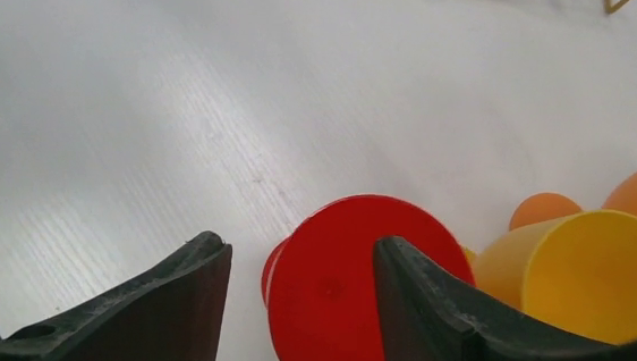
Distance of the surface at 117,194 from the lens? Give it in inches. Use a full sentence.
From the lens, the surface at 117,194 is about 13.1 inches away.
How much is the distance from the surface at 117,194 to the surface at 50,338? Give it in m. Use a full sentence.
As the crow flies, the surface at 117,194 to the surface at 50,338 is 0.284 meters.
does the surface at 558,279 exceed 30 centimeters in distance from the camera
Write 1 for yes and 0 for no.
0
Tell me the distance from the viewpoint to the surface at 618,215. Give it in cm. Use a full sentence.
In camera coordinates, the surface at 618,215 has a depth of 21.1 centimeters.
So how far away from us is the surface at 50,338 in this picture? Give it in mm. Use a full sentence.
Seen from the camera, the surface at 50,338 lies at a depth of 68 millimeters.
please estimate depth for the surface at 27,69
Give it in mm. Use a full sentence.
Seen from the camera, the surface at 27,69 lies at a depth of 337 millimeters.
